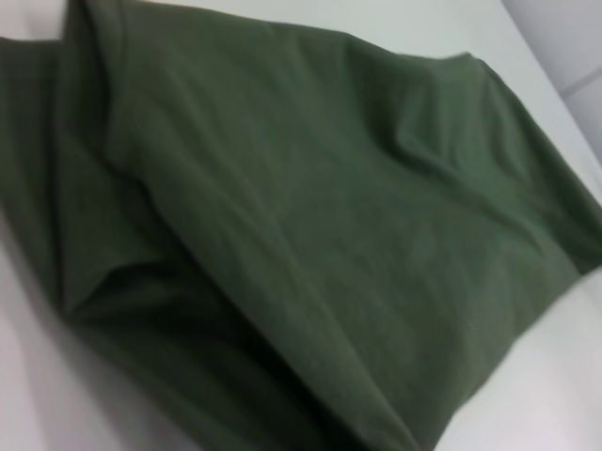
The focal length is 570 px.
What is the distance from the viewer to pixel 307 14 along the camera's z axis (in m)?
0.421

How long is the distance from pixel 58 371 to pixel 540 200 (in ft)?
1.473

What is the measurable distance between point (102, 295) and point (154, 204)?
0.047 metres

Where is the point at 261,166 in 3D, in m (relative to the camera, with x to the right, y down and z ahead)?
(-0.017, -0.033, 0.296)

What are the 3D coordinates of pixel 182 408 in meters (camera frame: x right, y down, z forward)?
(-0.040, 0.064, 0.205)

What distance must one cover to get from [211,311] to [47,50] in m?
0.129

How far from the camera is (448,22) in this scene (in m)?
0.657

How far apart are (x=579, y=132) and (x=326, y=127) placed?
633mm

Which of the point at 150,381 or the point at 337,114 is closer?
the point at 150,381

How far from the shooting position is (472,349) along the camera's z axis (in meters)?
0.343

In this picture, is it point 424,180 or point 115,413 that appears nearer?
point 115,413

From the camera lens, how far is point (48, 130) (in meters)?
0.224

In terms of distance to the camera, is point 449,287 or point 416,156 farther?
point 416,156

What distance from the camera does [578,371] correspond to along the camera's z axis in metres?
0.440

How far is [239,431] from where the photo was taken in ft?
0.701

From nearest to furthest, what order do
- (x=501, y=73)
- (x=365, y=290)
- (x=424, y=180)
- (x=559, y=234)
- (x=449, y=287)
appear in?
(x=365, y=290), (x=449, y=287), (x=424, y=180), (x=559, y=234), (x=501, y=73)

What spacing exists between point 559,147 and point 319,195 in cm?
51.6

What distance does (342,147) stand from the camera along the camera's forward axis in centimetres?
35.8

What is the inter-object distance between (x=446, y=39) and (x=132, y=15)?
0.426 metres

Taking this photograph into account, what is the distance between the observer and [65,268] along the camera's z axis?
199 millimetres

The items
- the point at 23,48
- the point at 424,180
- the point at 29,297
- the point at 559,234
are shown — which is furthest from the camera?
the point at 559,234

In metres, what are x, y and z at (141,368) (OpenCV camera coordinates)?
(-0.054, 0.049, 0.202)

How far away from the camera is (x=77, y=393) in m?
0.186
